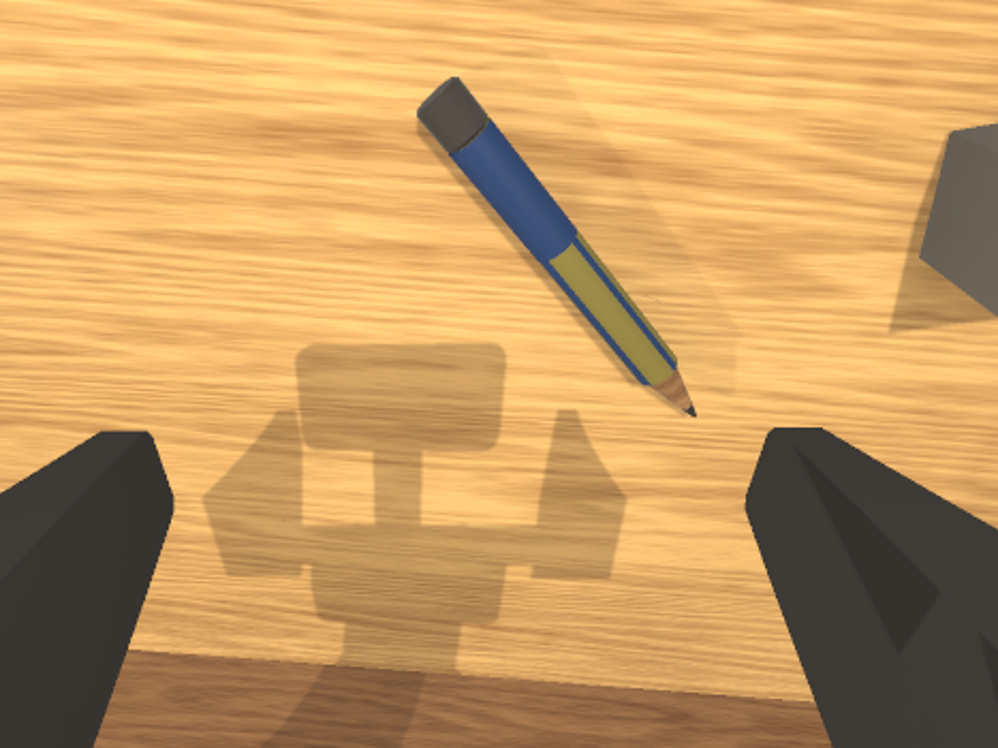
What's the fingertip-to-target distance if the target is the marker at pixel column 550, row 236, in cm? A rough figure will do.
10 centimeters
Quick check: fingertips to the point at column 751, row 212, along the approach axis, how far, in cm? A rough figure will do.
11 centimeters
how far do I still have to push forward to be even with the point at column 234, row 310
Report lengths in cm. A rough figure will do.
11 centimeters
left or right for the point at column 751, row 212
Right
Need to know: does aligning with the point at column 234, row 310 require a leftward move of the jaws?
Yes
